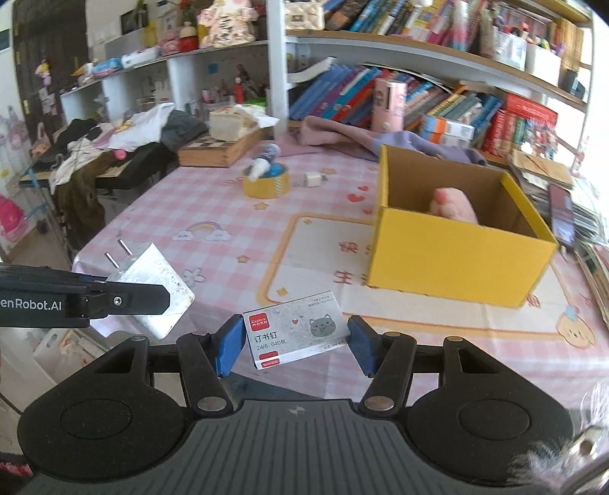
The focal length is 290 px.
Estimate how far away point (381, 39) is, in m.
0.563
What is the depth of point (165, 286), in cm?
17.0
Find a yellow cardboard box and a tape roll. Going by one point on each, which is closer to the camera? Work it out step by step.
Yellow cardboard box: at (493, 262), depth ≈ 28.0 cm
Tape roll: at (267, 188), depth ≈ 52.1 cm
Compare the depths: 28.0 < 52.1
Closer: yellow cardboard box
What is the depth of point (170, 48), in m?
0.734
